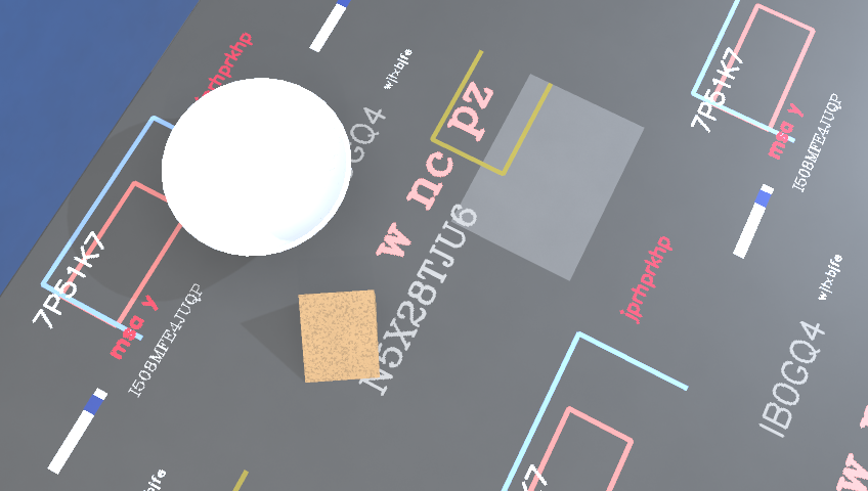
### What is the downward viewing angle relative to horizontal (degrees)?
75

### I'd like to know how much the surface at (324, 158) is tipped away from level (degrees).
42

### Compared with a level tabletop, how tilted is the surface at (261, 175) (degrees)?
0

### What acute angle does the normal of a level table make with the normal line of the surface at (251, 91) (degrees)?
61

